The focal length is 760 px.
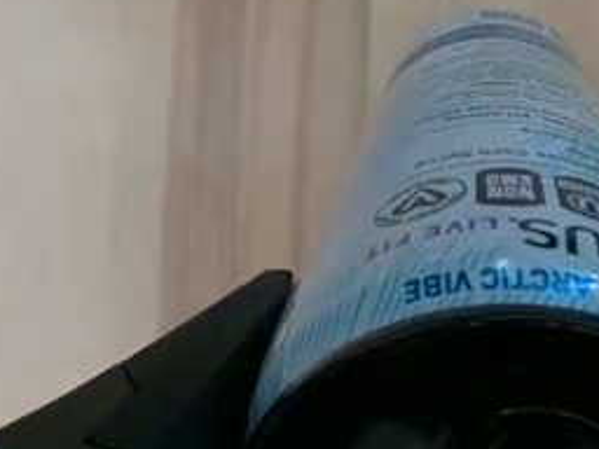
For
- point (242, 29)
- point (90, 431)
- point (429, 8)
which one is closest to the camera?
point (90, 431)

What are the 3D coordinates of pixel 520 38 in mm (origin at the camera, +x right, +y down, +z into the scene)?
(47, -40, 155)

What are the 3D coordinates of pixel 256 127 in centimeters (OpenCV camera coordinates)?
(-1.5, -3.8, 29.7)

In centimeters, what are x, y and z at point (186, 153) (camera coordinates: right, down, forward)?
(-4.2, -2.8, 29.9)

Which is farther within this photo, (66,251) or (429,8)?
(66,251)

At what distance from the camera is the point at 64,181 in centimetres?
30.1

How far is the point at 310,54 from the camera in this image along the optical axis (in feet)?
0.97

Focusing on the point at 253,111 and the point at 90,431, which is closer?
the point at 90,431

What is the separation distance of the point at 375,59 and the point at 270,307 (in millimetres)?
173

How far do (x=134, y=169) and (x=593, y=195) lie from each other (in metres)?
0.24

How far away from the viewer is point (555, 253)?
68mm

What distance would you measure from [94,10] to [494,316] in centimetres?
26.6

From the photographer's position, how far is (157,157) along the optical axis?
0.30 metres

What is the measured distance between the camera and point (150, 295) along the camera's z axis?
0.30 metres

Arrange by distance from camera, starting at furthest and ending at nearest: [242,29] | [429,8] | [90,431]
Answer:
[242,29] > [429,8] > [90,431]

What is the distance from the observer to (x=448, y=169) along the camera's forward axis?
0.09 meters

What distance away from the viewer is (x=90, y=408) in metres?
0.07

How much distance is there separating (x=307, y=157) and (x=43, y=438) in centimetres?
23.8

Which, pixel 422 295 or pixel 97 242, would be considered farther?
pixel 97 242

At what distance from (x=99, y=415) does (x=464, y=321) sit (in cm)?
3.2

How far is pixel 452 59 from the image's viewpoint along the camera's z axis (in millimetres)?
141

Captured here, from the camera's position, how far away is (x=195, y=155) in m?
0.30

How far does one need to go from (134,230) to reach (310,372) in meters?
0.24
